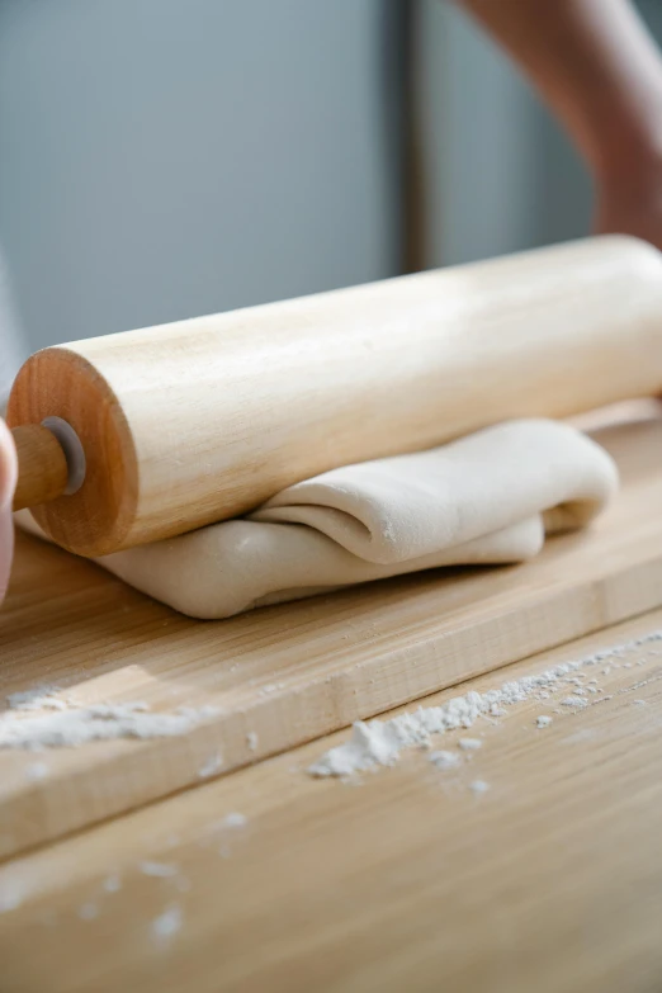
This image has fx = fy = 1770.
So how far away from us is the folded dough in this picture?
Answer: 54.8 centimetres
